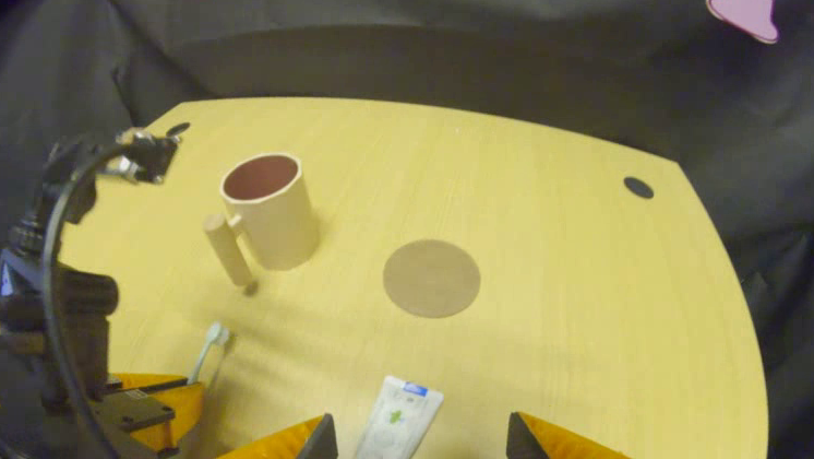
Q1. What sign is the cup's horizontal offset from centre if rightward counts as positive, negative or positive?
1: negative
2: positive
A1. 1

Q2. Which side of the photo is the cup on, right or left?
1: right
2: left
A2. 2

